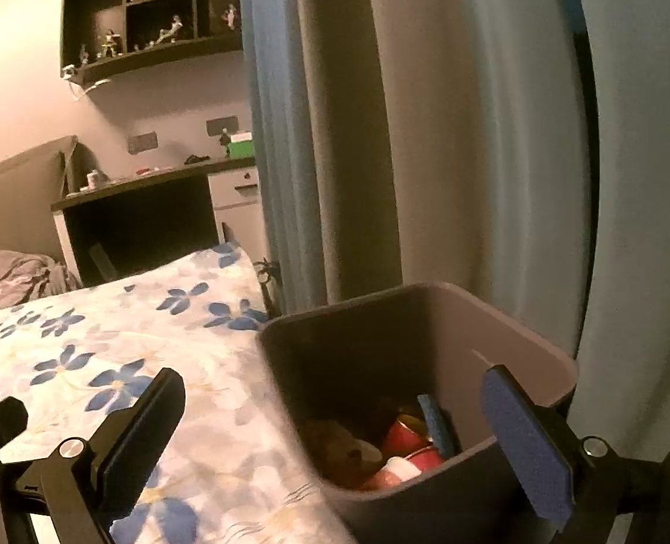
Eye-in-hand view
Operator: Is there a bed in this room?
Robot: Yes, there is a bed on the left side.
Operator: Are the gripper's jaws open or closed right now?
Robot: The gripper is open.
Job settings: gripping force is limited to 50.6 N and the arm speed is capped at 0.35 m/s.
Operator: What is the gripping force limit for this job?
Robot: The gripping force limit is 50.6 N.
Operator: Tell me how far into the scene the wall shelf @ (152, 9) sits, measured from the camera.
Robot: Depth: 127.7 cm.
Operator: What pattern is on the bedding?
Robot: Blue flowers on white
